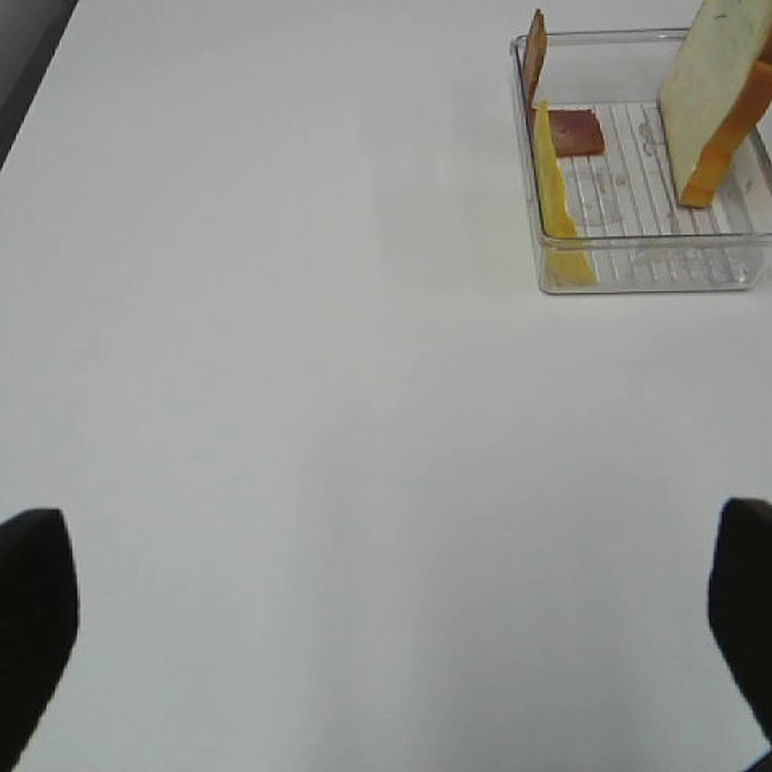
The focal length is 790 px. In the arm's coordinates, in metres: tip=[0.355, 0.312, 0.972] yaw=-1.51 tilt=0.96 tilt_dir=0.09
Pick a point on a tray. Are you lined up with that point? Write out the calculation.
Tray: pixel (644, 242)
Spot straight below the gripper: (396, 768)
Gap right in the image ≈ 0.129 m
Gap up in the image ≈ 0.241 m
Image right, in the arm's axes = (cos(yaw), sin(yaw)) = (cos(-1.51), sin(-1.51)) = (0.061, -0.998)
Image up, in the arm's axes = (-sin(yaw), cos(yaw)) = (0.998, 0.061)
Move = gap right × image right + gap up × image up = 0.129 × (0.061, -0.998) + 0.241 × (0.998, 0.061) = (0.248, -0.114) m
Goal = tip + move = (0.355, 0.312) + (0.248, -0.114) = (0.603, 0.198) m
Length of the move = √(0.248² + (-0.114)²) = 0.273 m
Lined up (within 0.02 m)? 0.273 ≥ 0.02, so no
